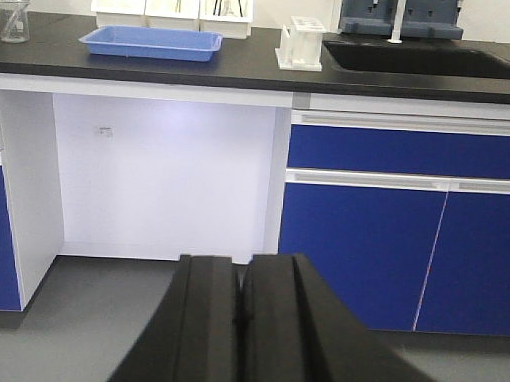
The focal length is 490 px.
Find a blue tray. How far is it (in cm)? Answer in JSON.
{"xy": [130, 35], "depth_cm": 136.5}
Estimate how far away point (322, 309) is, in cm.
9.1
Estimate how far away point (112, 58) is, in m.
1.141
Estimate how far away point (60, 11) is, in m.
1.730
